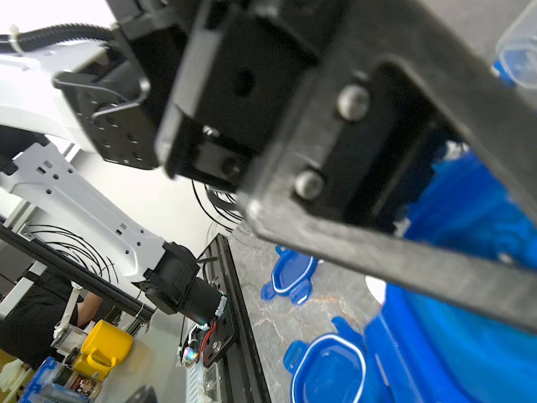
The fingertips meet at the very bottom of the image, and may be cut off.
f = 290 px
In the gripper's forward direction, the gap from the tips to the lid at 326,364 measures 13 centimeters.
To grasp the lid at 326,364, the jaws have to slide right.
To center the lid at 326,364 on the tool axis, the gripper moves 5 centimeters to the right and 14 centimeters down.
